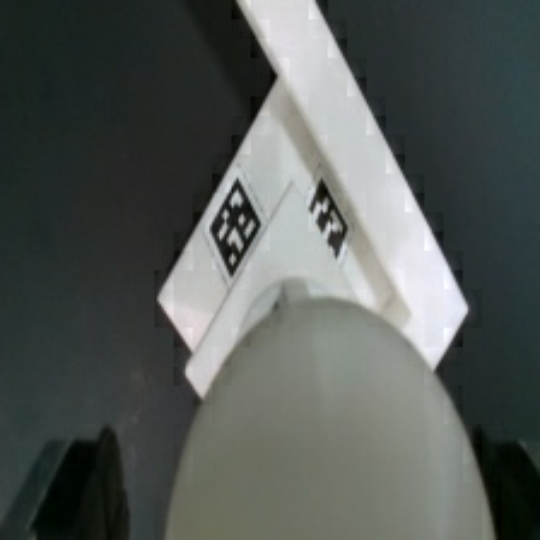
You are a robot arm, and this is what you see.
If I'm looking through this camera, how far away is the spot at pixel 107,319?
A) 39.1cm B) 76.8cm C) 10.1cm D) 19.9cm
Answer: D)
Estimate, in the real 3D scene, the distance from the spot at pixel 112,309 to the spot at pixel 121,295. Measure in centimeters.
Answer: 0.7cm
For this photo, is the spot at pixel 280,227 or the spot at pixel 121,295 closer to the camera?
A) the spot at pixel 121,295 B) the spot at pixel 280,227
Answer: B)
